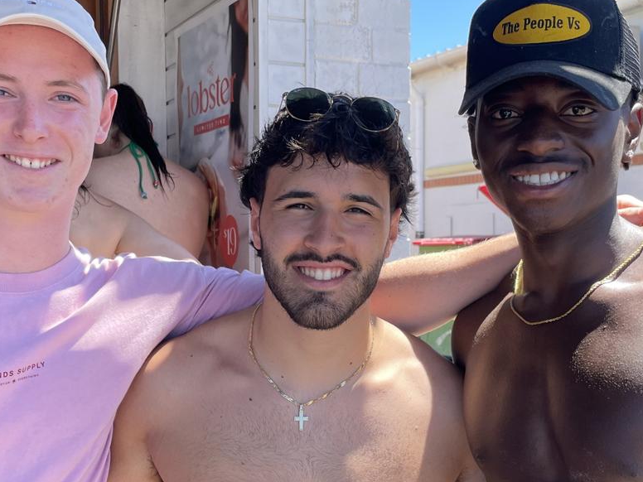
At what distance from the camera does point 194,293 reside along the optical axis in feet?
7.12

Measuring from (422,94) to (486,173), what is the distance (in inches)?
576

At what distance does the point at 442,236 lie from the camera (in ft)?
53.5

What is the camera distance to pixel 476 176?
1514cm

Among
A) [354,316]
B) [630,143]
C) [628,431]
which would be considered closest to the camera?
[628,431]

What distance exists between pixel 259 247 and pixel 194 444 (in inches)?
22.0

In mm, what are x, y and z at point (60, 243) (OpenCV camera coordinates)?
(-587, 5, 1812)

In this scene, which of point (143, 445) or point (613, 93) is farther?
point (143, 445)

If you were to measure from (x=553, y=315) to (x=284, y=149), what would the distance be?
0.89m

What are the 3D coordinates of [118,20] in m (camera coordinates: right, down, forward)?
(-1.11, -1.21, 4.38)

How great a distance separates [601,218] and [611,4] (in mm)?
471

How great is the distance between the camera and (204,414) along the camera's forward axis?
2.11 m

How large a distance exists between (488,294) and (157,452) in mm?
992

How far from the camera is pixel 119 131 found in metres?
3.88

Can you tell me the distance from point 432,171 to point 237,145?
42.9 ft

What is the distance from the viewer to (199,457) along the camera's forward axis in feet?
6.81

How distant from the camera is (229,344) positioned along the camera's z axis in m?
2.23

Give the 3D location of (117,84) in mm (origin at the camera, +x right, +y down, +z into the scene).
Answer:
(-1052, -804, 4136)

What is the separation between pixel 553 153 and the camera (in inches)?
67.0

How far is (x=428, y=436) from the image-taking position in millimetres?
2127

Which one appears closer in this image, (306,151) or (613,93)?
(613,93)

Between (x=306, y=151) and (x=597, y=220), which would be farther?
(x=306, y=151)

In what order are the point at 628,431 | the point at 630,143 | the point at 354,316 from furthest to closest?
the point at 354,316
the point at 630,143
the point at 628,431
